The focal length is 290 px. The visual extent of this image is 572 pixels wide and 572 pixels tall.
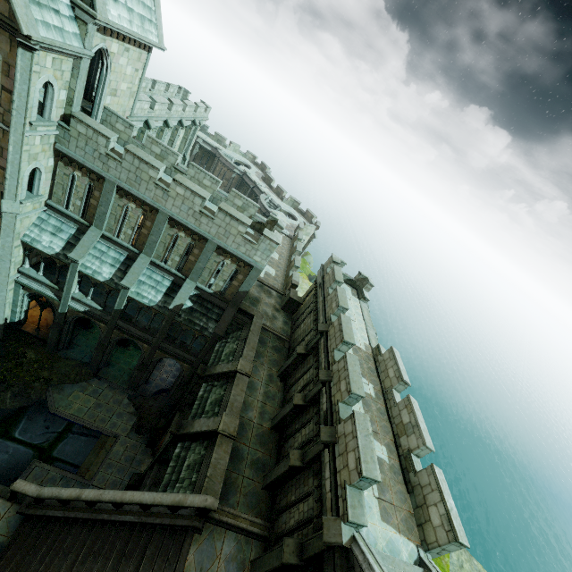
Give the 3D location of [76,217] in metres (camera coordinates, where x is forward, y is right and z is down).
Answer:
(17.39, -12.74, -4.16)

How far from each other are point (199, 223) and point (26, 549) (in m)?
15.3

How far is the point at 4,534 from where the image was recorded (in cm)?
1048

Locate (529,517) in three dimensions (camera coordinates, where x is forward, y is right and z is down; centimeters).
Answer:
(6081, 5179, 4913)

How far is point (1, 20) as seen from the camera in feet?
35.0

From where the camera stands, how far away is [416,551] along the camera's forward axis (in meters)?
9.12

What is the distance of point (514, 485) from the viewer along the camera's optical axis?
71.3 m

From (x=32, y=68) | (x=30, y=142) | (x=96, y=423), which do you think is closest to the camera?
(x=32, y=68)

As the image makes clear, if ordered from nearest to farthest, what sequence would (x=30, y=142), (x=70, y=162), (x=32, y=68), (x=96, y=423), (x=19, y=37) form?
(x=19, y=37), (x=32, y=68), (x=30, y=142), (x=70, y=162), (x=96, y=423)

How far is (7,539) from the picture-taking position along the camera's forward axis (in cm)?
1041

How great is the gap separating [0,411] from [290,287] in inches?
827

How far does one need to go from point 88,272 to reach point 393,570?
2019 centimetres

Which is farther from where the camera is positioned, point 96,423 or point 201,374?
point 96,423

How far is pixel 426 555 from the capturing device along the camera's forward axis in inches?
362

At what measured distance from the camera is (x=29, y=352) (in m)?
20.5

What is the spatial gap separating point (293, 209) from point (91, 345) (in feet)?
114

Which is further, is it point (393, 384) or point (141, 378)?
point (141, 378)

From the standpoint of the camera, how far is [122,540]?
10.2 metres

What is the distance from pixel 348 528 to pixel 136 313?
1731 centimetres

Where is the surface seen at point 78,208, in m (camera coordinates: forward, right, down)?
(17.28, -12.56, -4.67)

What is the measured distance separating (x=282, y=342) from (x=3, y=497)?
15030mm

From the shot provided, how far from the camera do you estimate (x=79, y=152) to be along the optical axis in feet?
50.6

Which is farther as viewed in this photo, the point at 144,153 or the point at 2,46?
the point at 144,153
